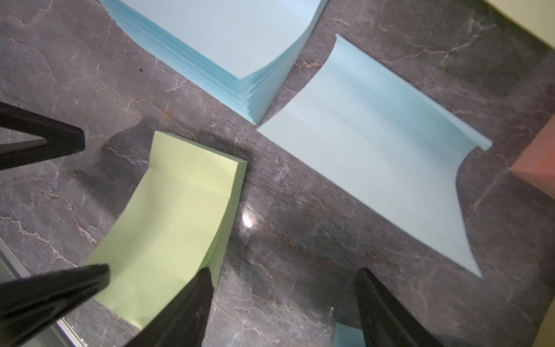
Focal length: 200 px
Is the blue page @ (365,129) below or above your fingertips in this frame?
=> Above
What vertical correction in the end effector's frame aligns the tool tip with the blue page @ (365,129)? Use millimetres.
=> 60 mm up
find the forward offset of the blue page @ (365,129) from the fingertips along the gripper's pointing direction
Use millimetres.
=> Roughly 33 mm
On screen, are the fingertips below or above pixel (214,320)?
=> Above
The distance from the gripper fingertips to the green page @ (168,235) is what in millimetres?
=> Roughly 61 mm
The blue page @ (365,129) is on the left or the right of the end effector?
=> Right
